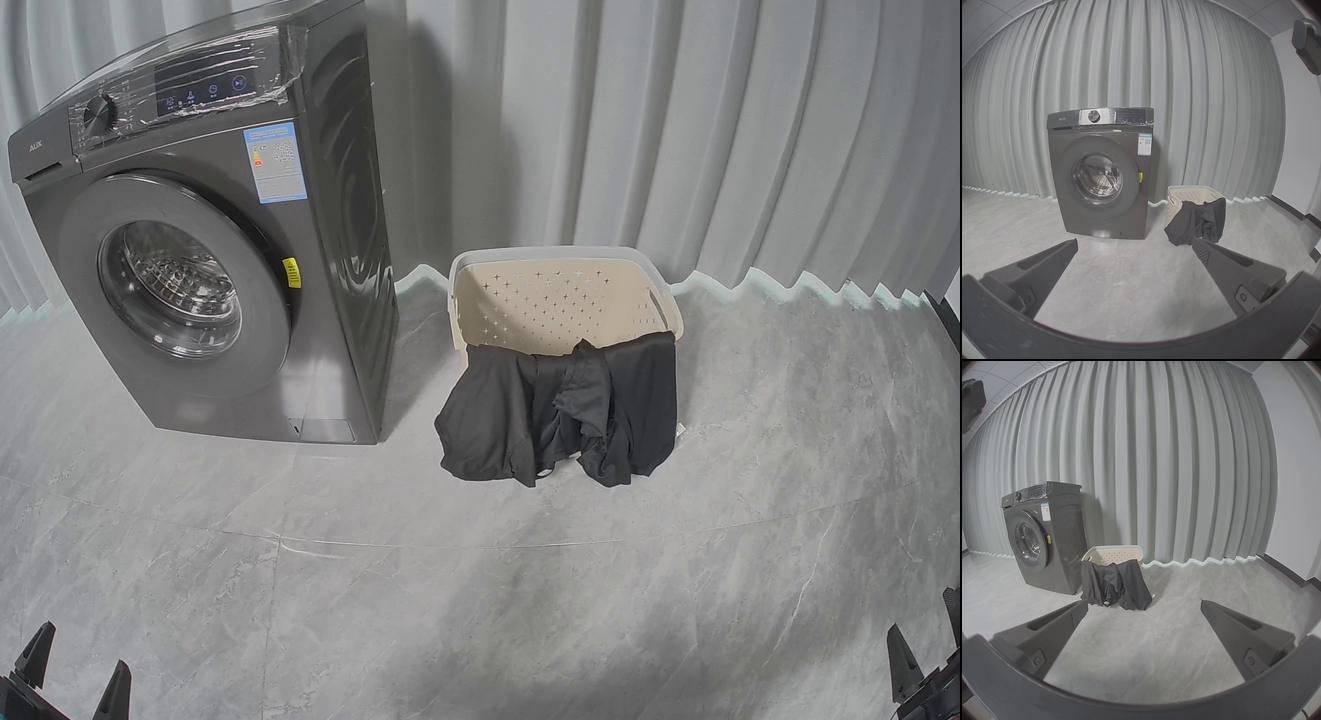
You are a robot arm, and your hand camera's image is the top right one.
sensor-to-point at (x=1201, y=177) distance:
131.2cm.
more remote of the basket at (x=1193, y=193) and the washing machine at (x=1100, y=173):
The basket.
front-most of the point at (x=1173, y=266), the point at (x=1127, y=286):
The point at (x=1127, y=286).
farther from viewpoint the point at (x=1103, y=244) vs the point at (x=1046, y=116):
The point at (x=1046, y=116).
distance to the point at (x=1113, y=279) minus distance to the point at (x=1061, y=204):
-17.1cm.
